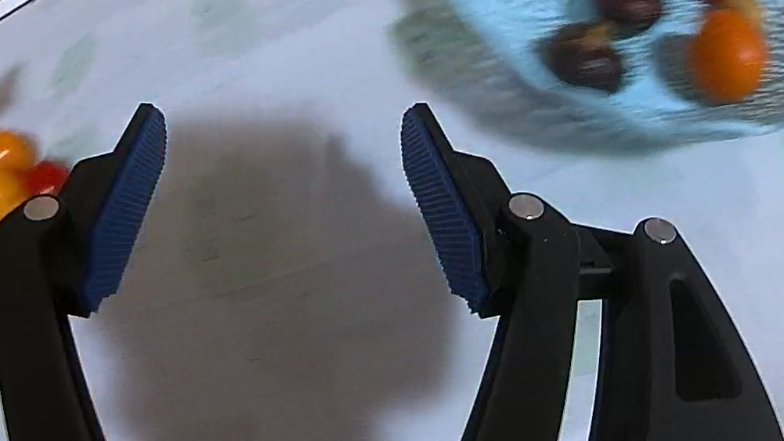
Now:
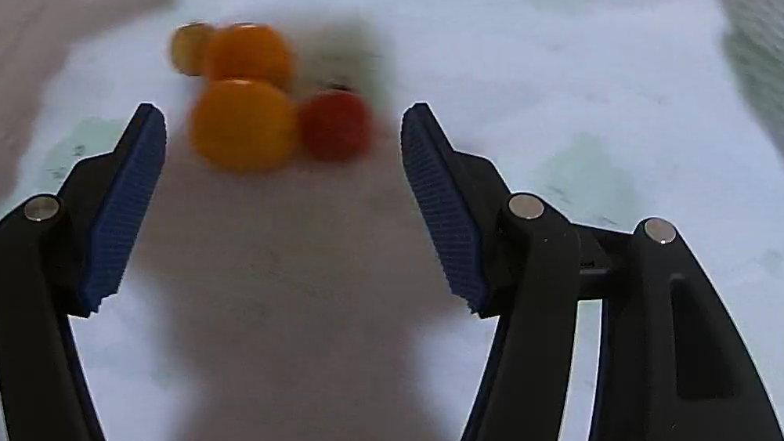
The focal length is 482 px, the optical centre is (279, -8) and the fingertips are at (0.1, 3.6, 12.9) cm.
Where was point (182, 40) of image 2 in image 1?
out of view
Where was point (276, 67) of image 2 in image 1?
[9, 156]
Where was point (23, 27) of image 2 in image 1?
out of view
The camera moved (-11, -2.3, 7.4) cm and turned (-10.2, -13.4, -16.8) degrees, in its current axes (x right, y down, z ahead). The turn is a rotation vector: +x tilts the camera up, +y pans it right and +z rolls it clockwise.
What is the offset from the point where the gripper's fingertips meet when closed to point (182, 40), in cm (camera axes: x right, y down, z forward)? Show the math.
Match in image 1: out of view, so can't triangulate
Estimated depth ≈ 23.6 cm
Right of the camera = (x − centre x) × depth / focal length = (182 − 279) × 23.6 / 482 = -4.7 cm
Down from the camera = (y − centre y) × depth / focal length = (40 − (-8)) × 23.6 / 482 = 2.4 cm
From the fingertips = (right, down, depth) − fingertips = (-4.7, 2.4, 23.6) − (0.1, 3.6, 12.9) = (-4.8, -1.2, 10.7) cm
Would the fingertips close on that exact spot? no
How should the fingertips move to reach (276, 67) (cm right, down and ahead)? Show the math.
Match in image 1: (9, 156)
Lens distortion: too large to triangulate
Estimated depth ≈ 20.5 cm
Right of the camera = (x − centre x) × depth / focal length = (276 − 279) × 20.5 / 482 = -0.1 cm
Down from the camera = (y − centre y) × depth / focal length = (67 − (-8)) × 20.5 / 482 = 3.2 cm
From the fingertips = (right, down, depth) − fingertips = (-0.1, 3.2, 20.5) − (0.1, 3.6, 12.9) = (-0.2, -0.4, 7.6) cm
Would the fingertips close on that exact spot? no
